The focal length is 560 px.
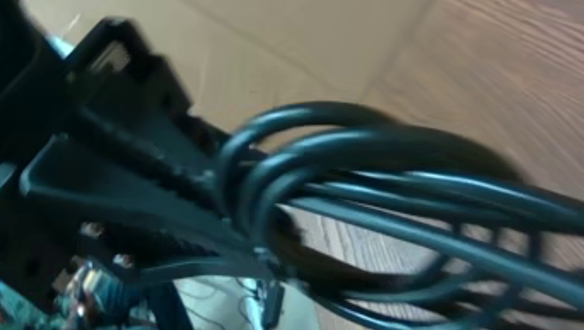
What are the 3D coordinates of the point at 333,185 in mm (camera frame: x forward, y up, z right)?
(126, -5, 9)

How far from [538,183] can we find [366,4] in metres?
0.436

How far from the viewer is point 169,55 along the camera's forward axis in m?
0.853

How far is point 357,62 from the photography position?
0.901m

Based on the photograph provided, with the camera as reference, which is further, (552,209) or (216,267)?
(216,267)

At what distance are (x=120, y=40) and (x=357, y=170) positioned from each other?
0.394 ft

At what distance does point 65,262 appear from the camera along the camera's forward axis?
0.188m

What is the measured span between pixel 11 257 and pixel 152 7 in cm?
71.9

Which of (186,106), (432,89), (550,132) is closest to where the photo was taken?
(186,106)

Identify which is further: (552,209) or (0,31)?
(0,31)

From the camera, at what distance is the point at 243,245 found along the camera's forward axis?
150 mm

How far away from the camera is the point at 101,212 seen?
0.512 feet

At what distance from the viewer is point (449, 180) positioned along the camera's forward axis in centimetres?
11.5

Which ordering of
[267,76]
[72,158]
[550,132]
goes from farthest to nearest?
[267,76]
[550,132]
[72,158]

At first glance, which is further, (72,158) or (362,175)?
(72,158)

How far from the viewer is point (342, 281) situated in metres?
0.156

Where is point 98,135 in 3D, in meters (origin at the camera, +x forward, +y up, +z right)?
(0.168, 0.009, -0.061)

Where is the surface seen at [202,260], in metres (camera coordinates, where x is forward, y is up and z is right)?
(0.171, -0.030, -0.028)

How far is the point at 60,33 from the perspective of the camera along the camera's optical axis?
81.6cm

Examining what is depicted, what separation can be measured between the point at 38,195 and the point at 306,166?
0.084 m

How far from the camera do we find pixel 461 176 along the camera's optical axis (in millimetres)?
114

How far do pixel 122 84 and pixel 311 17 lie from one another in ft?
2.359

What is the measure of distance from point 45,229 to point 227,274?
64 millimetres
